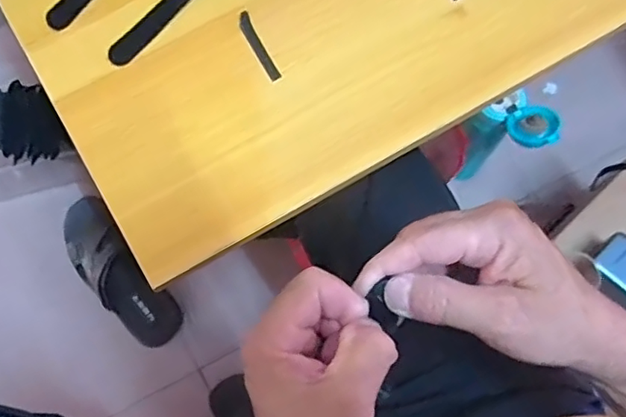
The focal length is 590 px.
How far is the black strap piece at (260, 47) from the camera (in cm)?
44.7
